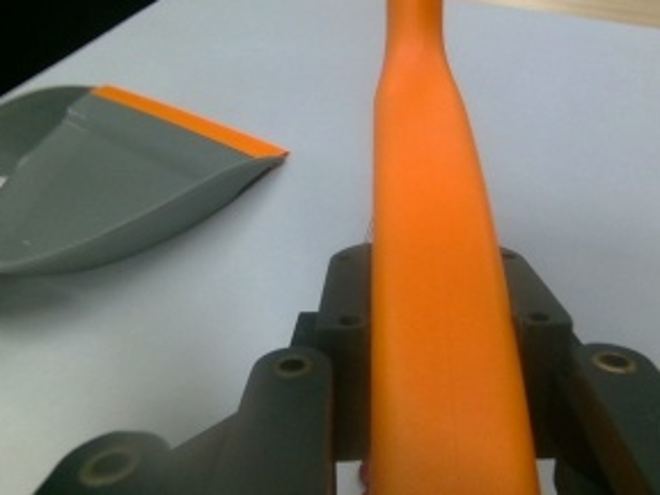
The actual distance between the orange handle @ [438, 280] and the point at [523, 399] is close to 0.022 metres.
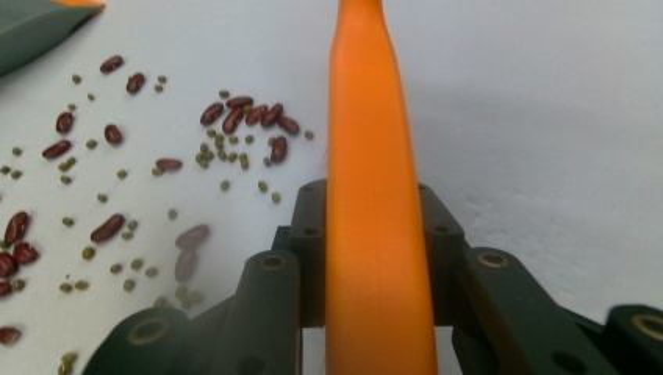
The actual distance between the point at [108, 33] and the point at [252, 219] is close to 0.204 metres.
